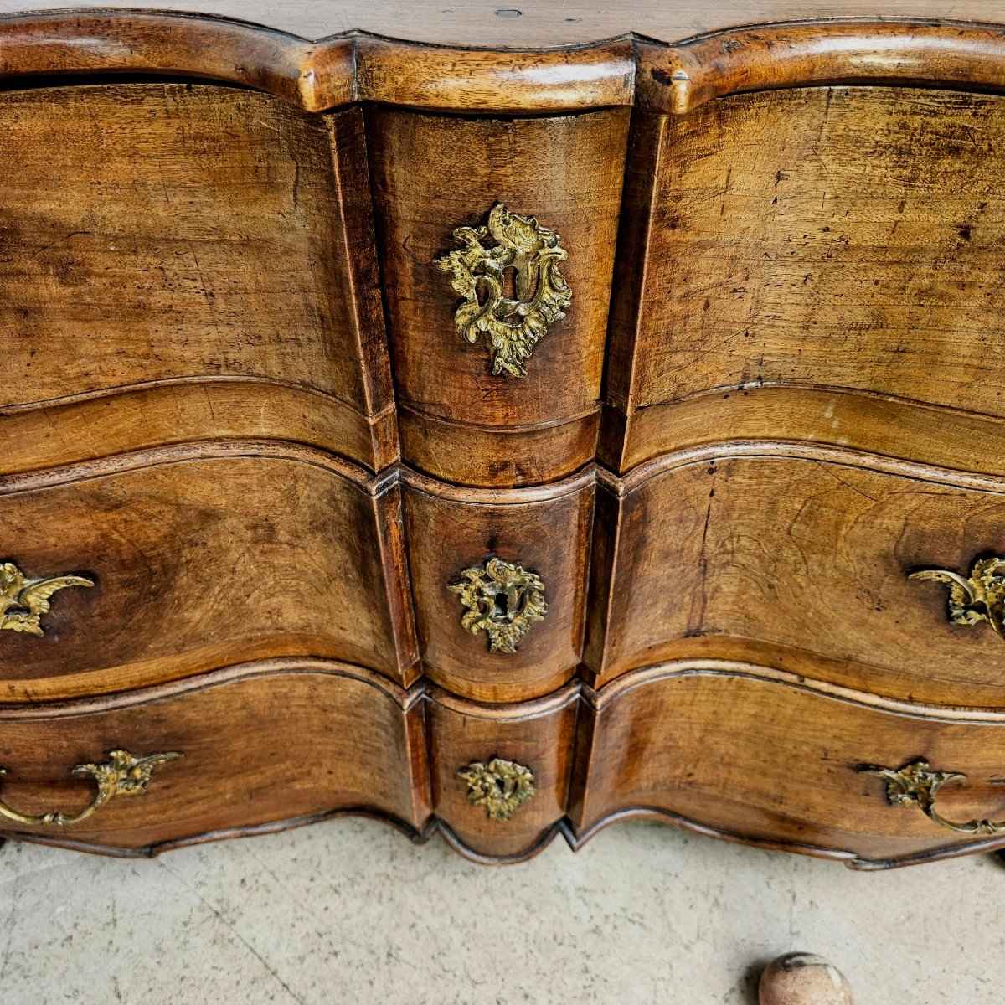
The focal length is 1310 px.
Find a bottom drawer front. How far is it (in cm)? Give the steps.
Pixel: (502, 769)
Opposite edges: (477, 855), (519, 704)
Apparent span = √((519 - 477)² + (855 - 704)²) = 157 px
True span ≈ 14.5 cm
Depth = focal length · true span / apparent span = 1310 · 14.5 / 157 = 121.0 cm
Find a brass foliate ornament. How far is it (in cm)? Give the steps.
Pixel: (503, 275)
Opposite edges: (502, 203), (512, 376)
Apparent span = √((512 - 502)² + (376 - 203)²) = 173 px
True span ≈ 11.3 cm
Depth = focal length · true span / apparent span = 1310 · 11.3 / 173 = 85.6 cm
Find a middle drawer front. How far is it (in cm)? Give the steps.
Pixel: (498, 583)
Opposite edges: (498, 491), (501, 699)
Apparent span = √((501 - 498)² + (699 - 491)²) = 208 px
True span ≈ 16.6 cm
Depth = focal length · true span / apparent span = 1310 · 16.6 / 208 = 104.5 cm
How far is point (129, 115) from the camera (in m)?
0.814
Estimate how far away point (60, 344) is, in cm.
90.8
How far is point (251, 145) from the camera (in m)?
0.823
